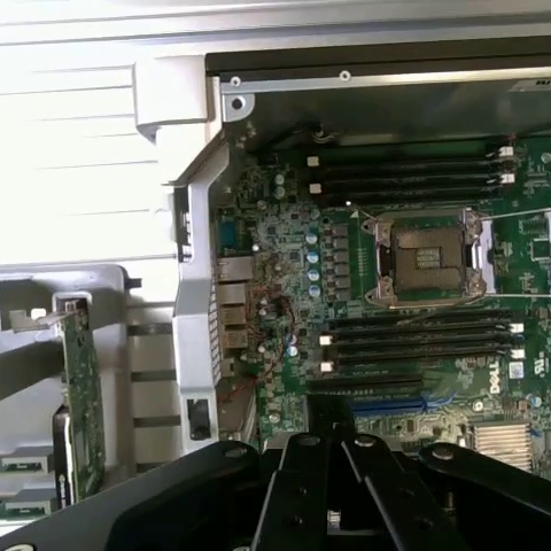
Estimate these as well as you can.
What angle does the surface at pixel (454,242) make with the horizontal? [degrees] 2
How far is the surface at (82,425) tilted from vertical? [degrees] 5
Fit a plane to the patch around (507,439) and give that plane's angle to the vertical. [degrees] 89
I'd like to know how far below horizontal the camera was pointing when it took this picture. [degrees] 87
